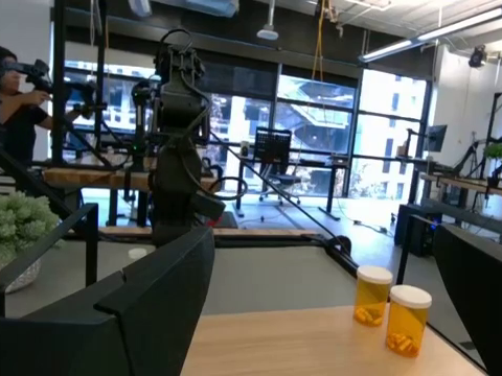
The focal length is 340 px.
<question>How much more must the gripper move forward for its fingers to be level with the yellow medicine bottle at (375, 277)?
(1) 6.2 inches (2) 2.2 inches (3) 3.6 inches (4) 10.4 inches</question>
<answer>4</answer>
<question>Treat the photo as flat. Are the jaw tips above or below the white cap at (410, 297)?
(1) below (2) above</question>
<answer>2</answer>
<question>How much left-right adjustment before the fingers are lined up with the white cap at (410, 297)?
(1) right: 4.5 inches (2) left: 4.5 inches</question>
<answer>1</answer>
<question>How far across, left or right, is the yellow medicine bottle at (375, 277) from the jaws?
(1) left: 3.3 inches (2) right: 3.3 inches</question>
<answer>2</answer>
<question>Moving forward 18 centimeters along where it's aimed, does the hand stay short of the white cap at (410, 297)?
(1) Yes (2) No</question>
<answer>1</answer>
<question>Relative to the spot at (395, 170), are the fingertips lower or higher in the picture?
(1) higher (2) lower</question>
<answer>2</answer>
